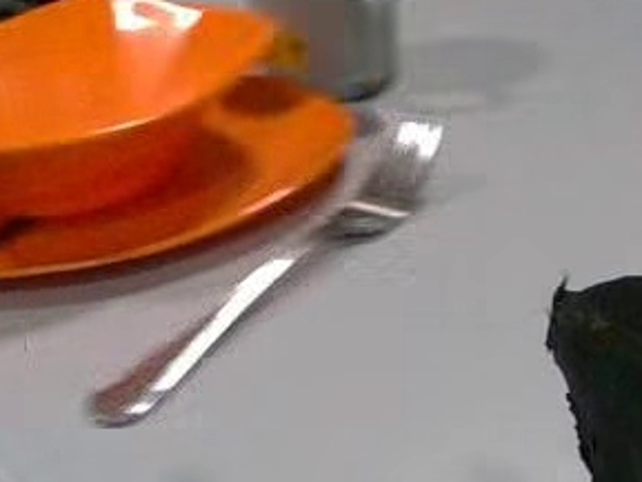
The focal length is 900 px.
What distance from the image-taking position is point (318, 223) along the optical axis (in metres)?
0.37

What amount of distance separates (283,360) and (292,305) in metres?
0.03

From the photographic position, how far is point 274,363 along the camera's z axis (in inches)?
11.79

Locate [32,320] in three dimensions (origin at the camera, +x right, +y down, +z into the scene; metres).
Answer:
(-0.110, 0.031, 0.334)

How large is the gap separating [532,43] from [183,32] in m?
0.20

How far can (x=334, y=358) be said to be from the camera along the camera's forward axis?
0.30 metres

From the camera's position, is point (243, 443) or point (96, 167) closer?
point (243, 443)

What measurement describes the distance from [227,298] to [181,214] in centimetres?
6.6

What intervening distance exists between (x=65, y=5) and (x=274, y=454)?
0.965 feet

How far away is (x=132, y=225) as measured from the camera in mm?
377

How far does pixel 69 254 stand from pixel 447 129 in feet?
0.61

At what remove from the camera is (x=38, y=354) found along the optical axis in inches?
12.43

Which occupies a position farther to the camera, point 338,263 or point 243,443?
point 338,263

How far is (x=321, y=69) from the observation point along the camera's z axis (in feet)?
1.51

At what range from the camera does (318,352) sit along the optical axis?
302 mm

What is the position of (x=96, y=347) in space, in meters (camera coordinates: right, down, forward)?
(-0.080, 0.038, 0.316)

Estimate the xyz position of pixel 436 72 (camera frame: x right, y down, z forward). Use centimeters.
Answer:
(6.0, -9.0, 49.5)

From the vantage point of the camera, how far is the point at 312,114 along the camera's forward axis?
17.21 inches

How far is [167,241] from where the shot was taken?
0.35 m

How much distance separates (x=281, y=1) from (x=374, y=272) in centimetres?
17.2
